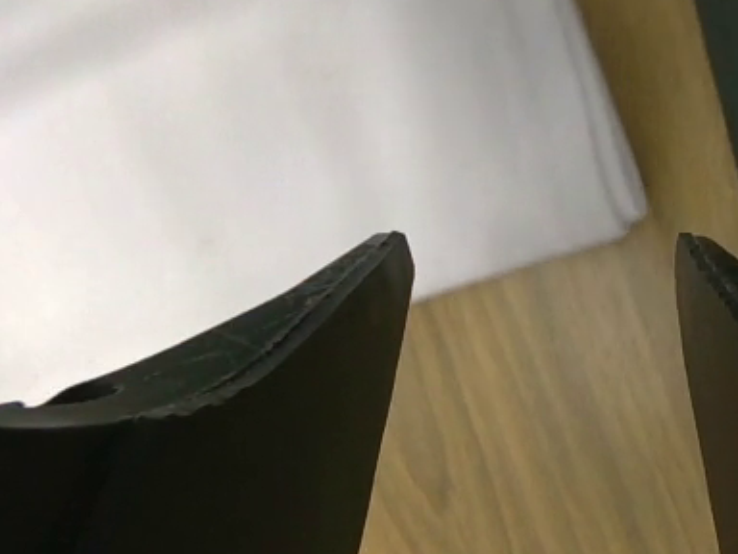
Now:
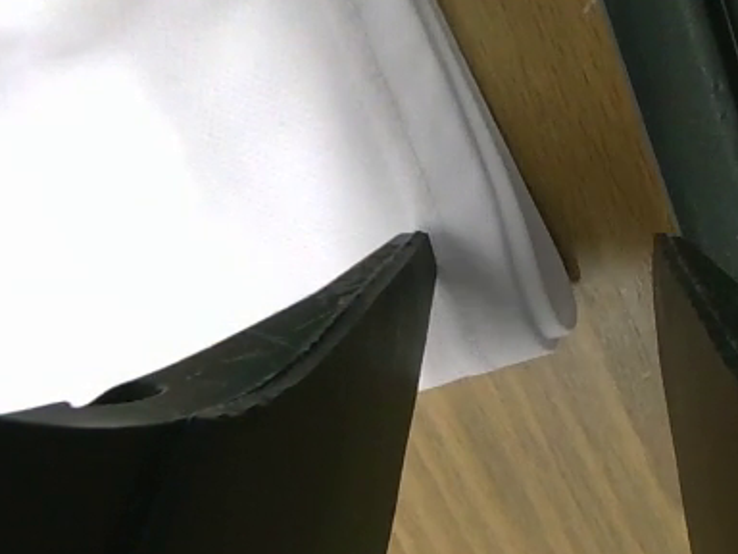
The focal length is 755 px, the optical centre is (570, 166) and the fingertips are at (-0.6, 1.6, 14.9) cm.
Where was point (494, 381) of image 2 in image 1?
[568, 267]
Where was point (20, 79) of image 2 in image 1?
out of view
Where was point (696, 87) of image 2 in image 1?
out of view
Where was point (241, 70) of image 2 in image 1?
out of view
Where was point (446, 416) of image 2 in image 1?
[523, 300]
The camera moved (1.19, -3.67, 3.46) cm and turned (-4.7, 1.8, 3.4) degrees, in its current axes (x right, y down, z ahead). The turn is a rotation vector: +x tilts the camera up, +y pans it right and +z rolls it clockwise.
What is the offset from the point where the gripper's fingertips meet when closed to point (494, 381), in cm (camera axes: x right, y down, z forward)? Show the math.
In image 1: (568, 267)
Lens distortion: small
With the camera's turn undone = (568, 267) rotated by (4.7, -1.8, -3.4) degrees = (548, 205)
Shift in y = 205 − 381 = -176 px
Pixels from centre = 205 − 166 = 39 px
Depth = (focal length × move down − pixels from centre × move ahead) ÷ shift = (755 × (-3.67) − 39 × 3.46) ÷ (-176) = (-2770.85 − 134.94) ÷ (-176) = -2905.79 ÷ (-176) = 16.5 cm
Right of the camera = (x − centre x) × depth ÷ focal length = (494 − 570) × 16.5 ÷ 755 = -1.7 cm
Down from the camera = (y − centre y) × depth ÷ focal length = (381 − 166) × 16.5 ÷ 755 = 4.7 cm
From the fingertips = (right, down, depth) − fingertips = (-1.7, 4.7, 16.5) − (-0.6, 1.6, 14.9) = (-1.1, 3.1, 1.6) cm
Would the fingertips close on that exact spot? no
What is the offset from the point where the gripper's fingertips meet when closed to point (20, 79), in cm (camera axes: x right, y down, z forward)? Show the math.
In image 1: out of view, so can't triangulate
Depth ≈ 15.5 cm
Right of the camera ≈ -11.5 cm
Down from the camera ≈ -1.8 cm
From the fingertips = (right, down, depth) − fingertips = (-11.5, -1.8, 15.5) − (-0.6, 1.6, 14.9) = (-10.9, -3.4, 0.6) cm
Would the fingertips close on that exact spot? no
